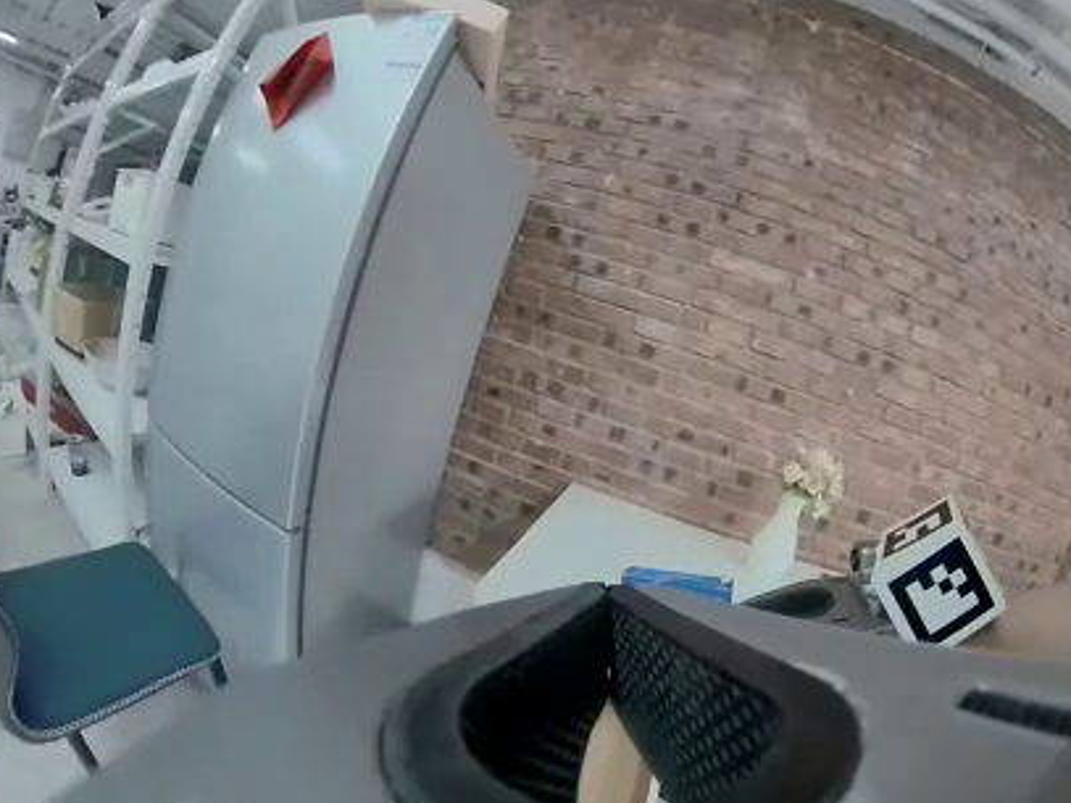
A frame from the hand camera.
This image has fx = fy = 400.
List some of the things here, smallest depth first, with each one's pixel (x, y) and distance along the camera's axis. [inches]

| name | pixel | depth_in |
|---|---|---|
| white cube with marker | [932, 580] | 6.9 |
| red paper | [309, 67] | 17.5 |
| silver refrigerator | [335, 277] | 18.8 |
| potted plant | [811, 483] | 28.9 |
| white flower vase | [772, 548] | 31.4 |

